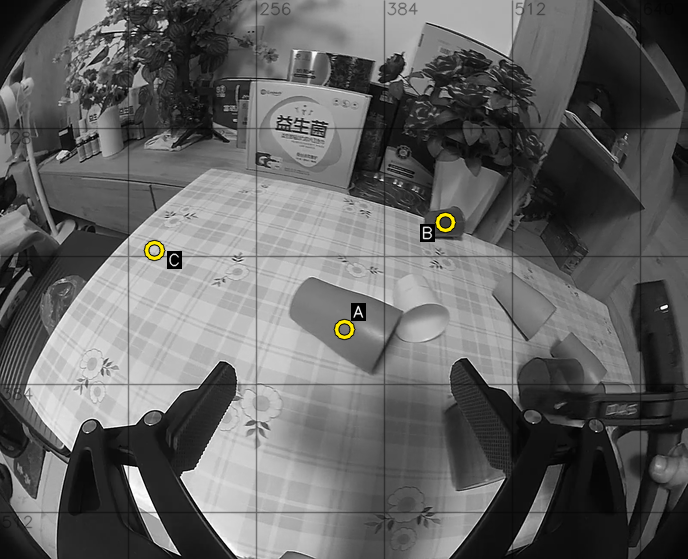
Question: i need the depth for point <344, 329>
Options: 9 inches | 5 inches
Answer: 9 inches

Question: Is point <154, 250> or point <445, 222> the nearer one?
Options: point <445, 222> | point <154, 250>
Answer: point <154, 250>

